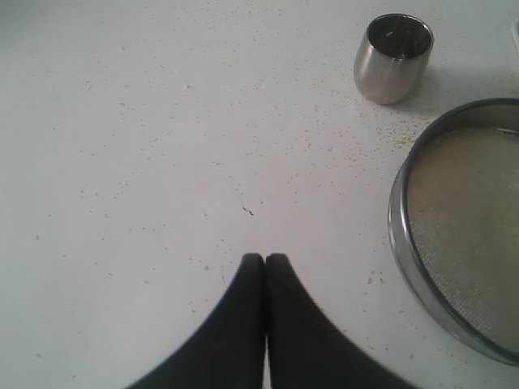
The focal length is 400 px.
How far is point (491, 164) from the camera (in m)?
0.402
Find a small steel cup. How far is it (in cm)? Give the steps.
Pixel: (401, 50)
Edges: (359, 47), (424, 70)
Apparent size = sqrt((424 - 359)^2 + (70 - 47)^2) = 69 px
Actual size: about 7.0 cm
Depth = focal length * actual size / apparent size = 400 * 7.0 / 69 = 40.6 cm
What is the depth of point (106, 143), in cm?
44.6
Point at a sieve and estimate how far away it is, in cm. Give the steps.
Pixel: (452, 215)
Edges: (453, 109), (453, 335)
Apparent size = 335 - 109 = 226 px
Actual size: about 20.1 cm
Depth = focal length * actual size / apparent size = 400 * 20.1 / 226 = 35.6 cm
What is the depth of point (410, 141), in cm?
43.4
